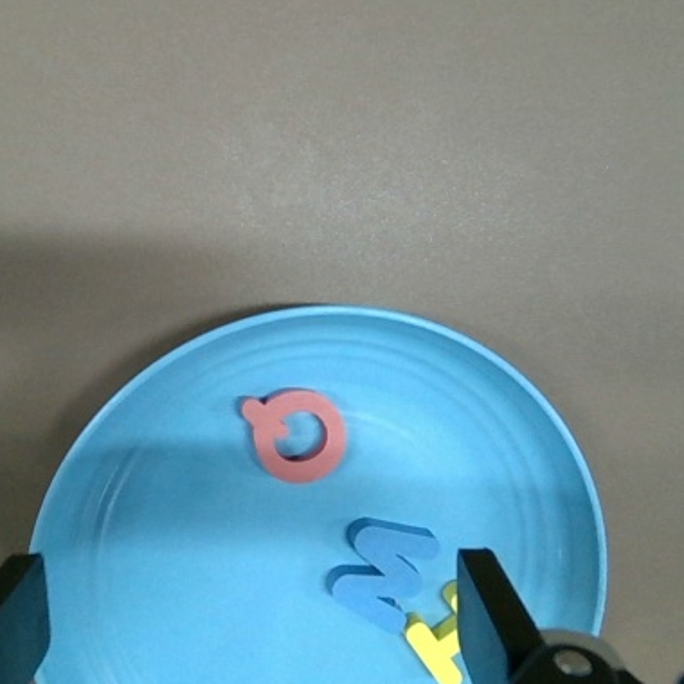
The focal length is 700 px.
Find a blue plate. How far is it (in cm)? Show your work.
Location: (200, 627)
Opposite edges: (38, 521), (600, 521)
Size in pixels = 600 − 38 = 562 px
True size ≈ 18.9 cm
Depth = focal length × true size ÷ size in pixels = 700 × 18.9 ÷ 562 = 23.5 cm
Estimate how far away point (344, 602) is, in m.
0.25
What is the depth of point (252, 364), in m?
0.23
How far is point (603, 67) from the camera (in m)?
0.26
